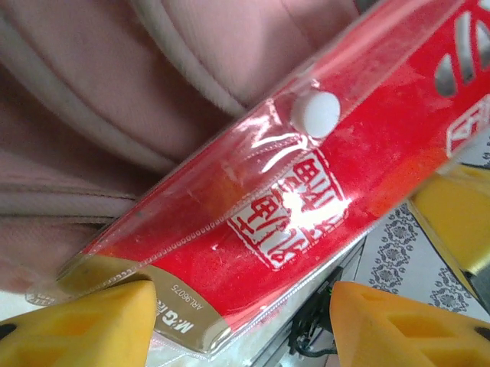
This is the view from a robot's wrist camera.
Aim at the gold strip at (187, 323) image vertical direction ... Down.
gripper advance to level with the red packet at (321, 176) ... 2 cm.
the red packet at (321, 176) horizontal side vs hand ... Right.
sideways offset of the gold strip at (187, 323) from fingertips ... Left: 2 cm.
